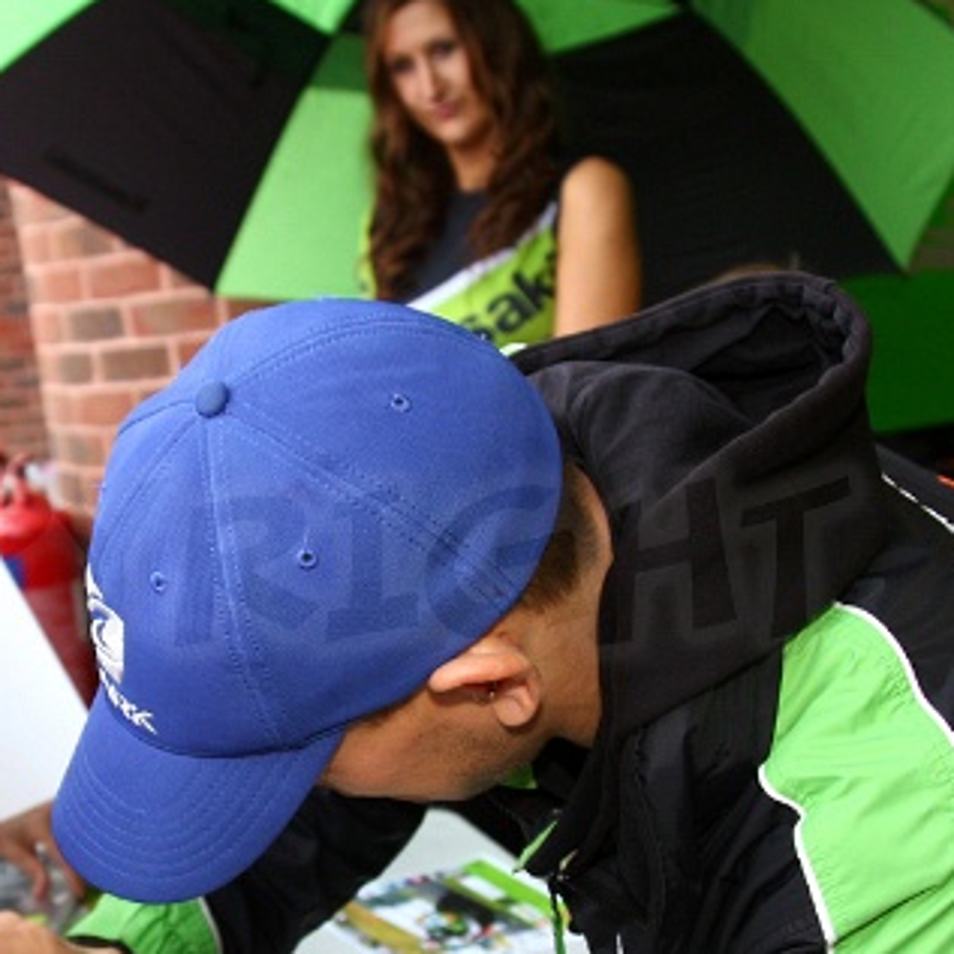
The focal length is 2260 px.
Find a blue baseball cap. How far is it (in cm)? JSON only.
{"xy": [290, 573], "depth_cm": 96.6}
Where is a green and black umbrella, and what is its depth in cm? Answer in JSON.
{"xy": [266, 55], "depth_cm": 221.9}
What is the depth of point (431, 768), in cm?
105.2
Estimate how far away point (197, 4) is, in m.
2.136
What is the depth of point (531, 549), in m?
0.989
